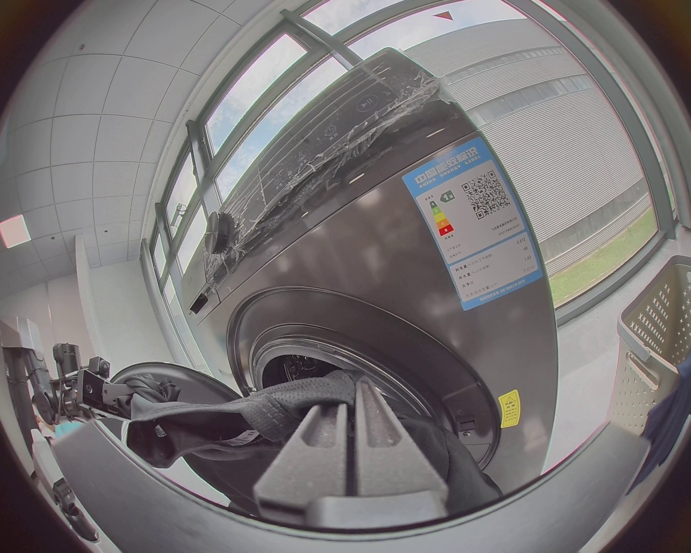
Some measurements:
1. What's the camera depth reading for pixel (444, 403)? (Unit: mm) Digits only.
156
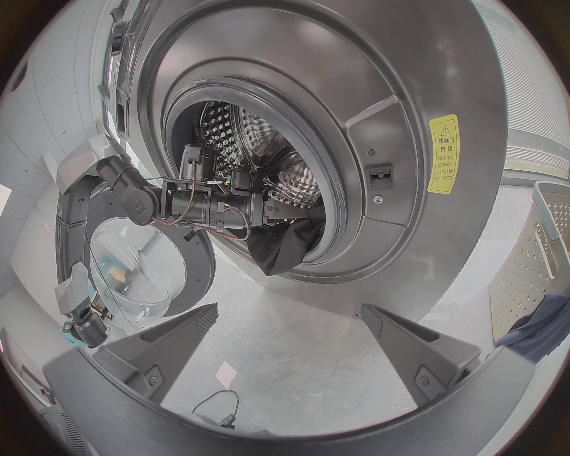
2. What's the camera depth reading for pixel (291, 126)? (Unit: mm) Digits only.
105
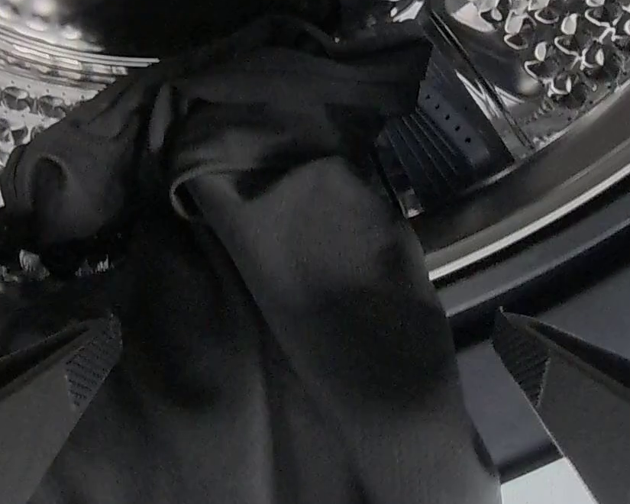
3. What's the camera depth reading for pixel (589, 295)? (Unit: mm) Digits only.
128
